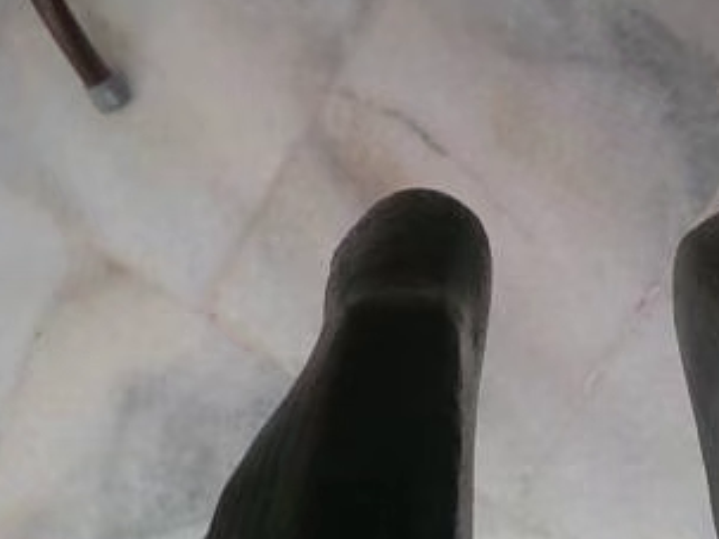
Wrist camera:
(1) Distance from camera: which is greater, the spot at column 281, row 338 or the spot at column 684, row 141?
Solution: The spot at column 281, row 338
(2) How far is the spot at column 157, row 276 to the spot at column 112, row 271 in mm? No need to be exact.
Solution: 39 millimeters
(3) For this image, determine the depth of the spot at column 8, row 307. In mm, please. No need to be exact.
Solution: 831 millimeters
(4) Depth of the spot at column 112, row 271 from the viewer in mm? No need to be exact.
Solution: 796 millimeters
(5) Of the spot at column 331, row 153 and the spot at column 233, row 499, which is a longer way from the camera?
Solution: The spot at column 331, row 153
